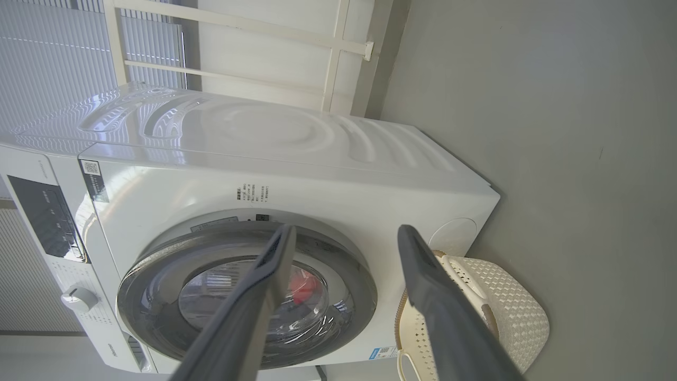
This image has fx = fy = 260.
[request] please estimate depth for pixel 535,253
In centimeters, please. Just the number.
[reply] 43.1
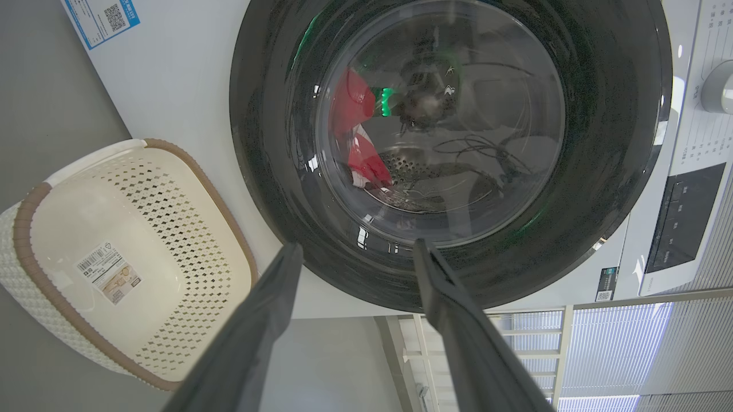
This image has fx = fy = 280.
[request] please estimate depth for pixel 639,46
In centimeters, please. Just the number.
[reply] 22.7
